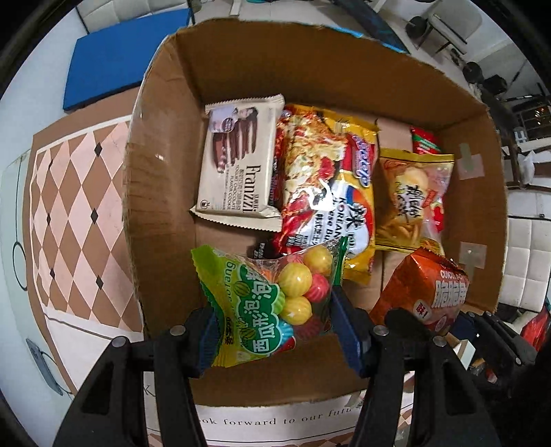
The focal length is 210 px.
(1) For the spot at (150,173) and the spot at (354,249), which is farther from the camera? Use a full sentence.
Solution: Seen from the camera, of the spot at (150,173) and the spot at (354,249) the further one is the spot at (354,249).
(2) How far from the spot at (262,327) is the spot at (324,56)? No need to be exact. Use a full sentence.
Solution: Between the spot at (324,56) and the spot at (262,327), the distance is 20 cm.
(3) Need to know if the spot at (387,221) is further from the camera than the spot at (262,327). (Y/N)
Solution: Y
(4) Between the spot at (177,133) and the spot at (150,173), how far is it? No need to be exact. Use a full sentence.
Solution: Between the spot at (150,173) and the spot at (177,133), the distance is 5 cm.
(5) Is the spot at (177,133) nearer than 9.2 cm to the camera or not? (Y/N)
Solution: N
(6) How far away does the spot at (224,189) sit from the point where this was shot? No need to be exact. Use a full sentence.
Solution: The spot at (224,189) lies at roughly 16 cm from the camera.
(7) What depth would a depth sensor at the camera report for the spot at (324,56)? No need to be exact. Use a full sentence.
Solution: In camera coordinates, the spot at (324,56) has a depth of 12 cm.
